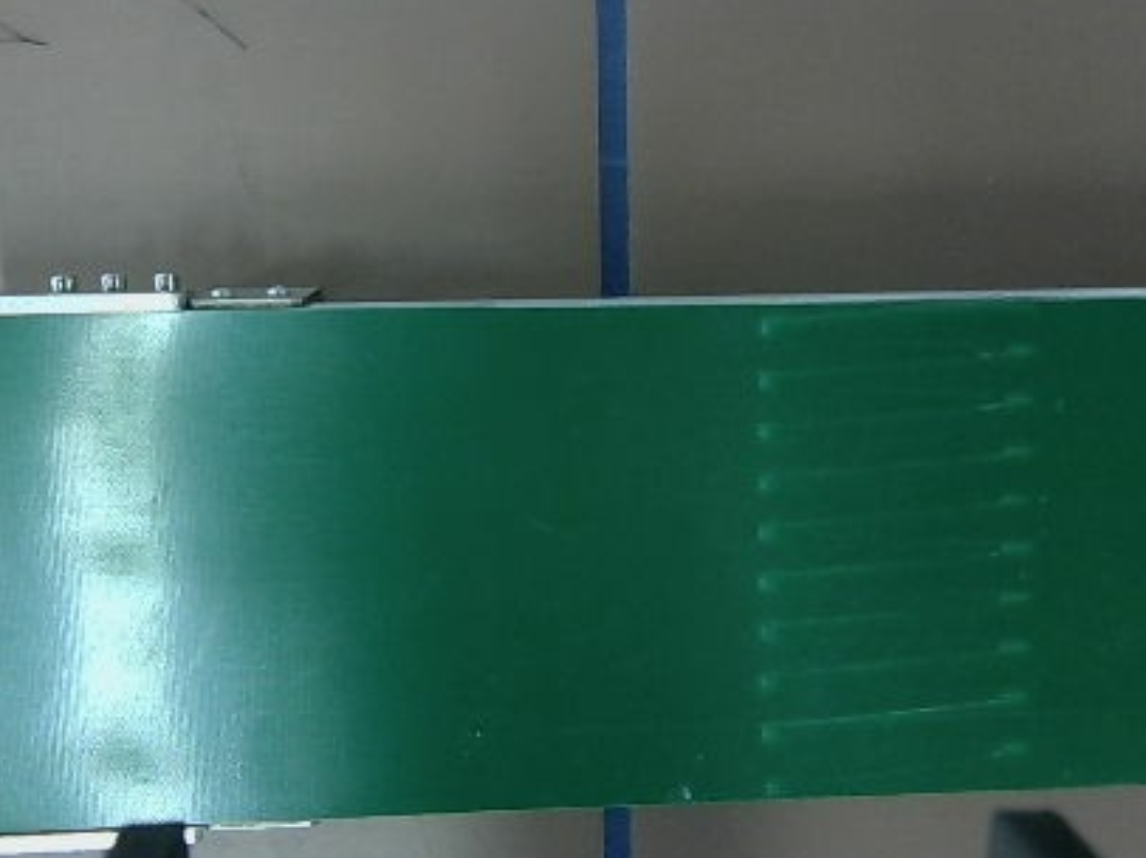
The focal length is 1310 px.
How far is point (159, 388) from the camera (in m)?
0.369
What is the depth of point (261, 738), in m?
0.378
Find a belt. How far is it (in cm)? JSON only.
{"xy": [554, 546], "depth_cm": 38.0}
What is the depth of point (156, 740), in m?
0.376
